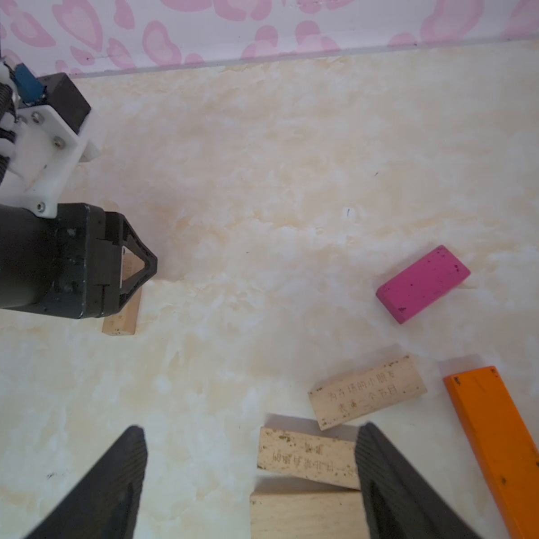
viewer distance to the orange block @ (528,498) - 7 inches
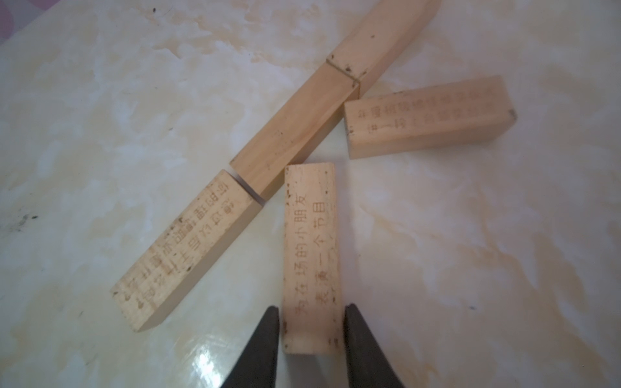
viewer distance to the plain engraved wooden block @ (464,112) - 4 inches
